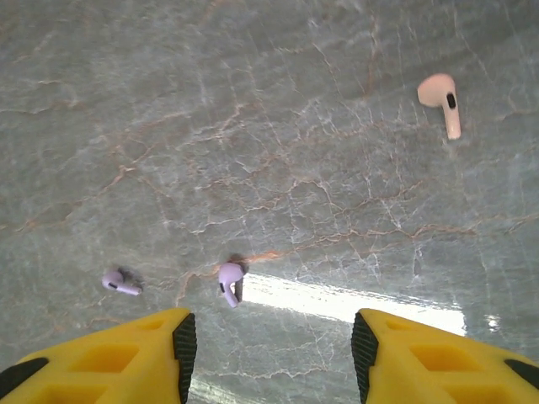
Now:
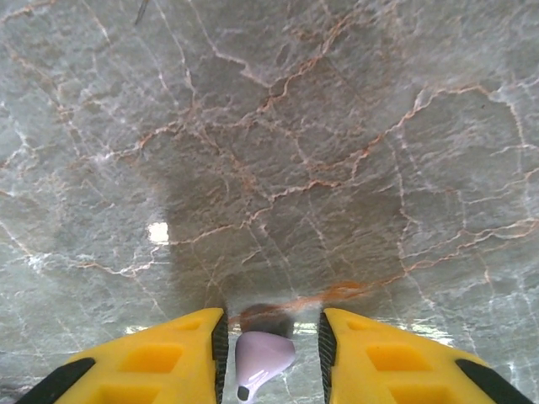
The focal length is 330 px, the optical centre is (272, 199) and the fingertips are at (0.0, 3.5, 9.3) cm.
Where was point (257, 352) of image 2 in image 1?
[231, 270]
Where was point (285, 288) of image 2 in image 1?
[250, 249]
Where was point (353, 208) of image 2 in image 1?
[275, 219]
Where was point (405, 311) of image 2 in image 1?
[296, 270]
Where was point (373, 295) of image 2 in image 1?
[283, 259]
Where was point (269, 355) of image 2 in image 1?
[237, 271]
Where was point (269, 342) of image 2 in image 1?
[238, 267]
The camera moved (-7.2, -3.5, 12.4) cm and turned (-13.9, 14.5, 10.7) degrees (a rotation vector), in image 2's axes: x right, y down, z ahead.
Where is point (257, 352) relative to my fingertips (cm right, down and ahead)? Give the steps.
In image 1: (231, 270)
Lens distortion: small
With the camera's turn undone = (231, 270) rotated by (13.9, -14.5, -10.7) degrees = (151, 205)
Parallax in y = 205 - 352 = -147 px
Pixels from centre = 205 - 199 = 6 px
Depth = (focal length * move down - pixels from centre * move ahead) / parallax = (330 * (-3.5) - 6 * 12.4) / (-147) = (-1155 - 74.4) / (-147) = -1229.4 / (-147) = 8.4 cm
Right of the camera = (x - centre x) * depth / focal length = (257 - 272) * 8.4 / 330 = -0.4 cm
Down from the camera = (y - centre y) * depth / focal length = (352 - 199) * 8.4 / 330 = 3.9 cm
Offset = (right, down, depth) - fingertips = (-0.4, 3.9, 8.4) - (0.0, 3.5, 9.3) = (-0.4, 0.4, -0.9) cm
Between the fingers? yes
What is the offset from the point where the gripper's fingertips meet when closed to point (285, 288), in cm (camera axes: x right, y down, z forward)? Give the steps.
In image 1: (250, 249)
Lens distortion: small
With the camera's turn undone = (250, 249) rotated by (13.9, -14.5, -10.7) degrees = (166, 180)
Parallax in x = 166 - 285 = -119 px
Pixels from centre = 166 - 272 = -106 px
Depth = (focal length * move right - pixels from centre * move ahead) / parallax = (330 * (-7.2) - (-106) * 12.4) / (-119) = (-2376 - (-1314.4)) / (-119) = -1061.6 / (-119) = 8.9 cm
Right of the camera = (x - centre x) * depth / focal length = (285 - 272) * 8.9 / 330 = 0.4 cm
Down from the camera = (y - centre y) * depth / focal length = (288 - 199) * 8.9 / 330 = 2.4 cm
Offset = (right, down, depth) - fingertips = (0.4, 2.4, 8.9) - (0.0, 3.5, 9.3) = (0.4, -1.1, -0.4) cm
Between the fingers? maybe
